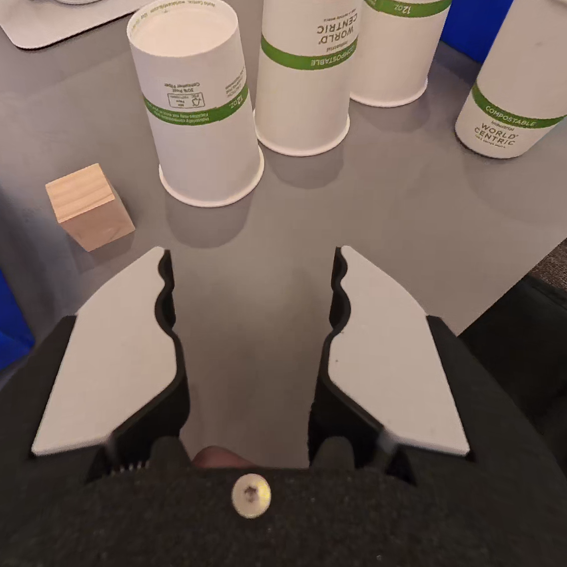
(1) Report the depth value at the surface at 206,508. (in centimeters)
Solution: 4.8 centimetres
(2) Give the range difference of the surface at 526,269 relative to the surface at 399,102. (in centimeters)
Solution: -6.3 centimetres
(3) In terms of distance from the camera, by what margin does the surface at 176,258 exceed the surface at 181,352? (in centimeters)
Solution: 15.4 centimetres
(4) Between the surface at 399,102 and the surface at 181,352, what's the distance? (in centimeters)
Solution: 32.1 centimetres
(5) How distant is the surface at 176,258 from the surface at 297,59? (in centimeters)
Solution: 16.0 centimetres
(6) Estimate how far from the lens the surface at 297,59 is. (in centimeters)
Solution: 21.3 centimetres
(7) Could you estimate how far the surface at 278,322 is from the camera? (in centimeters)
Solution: 21.6 centimetres
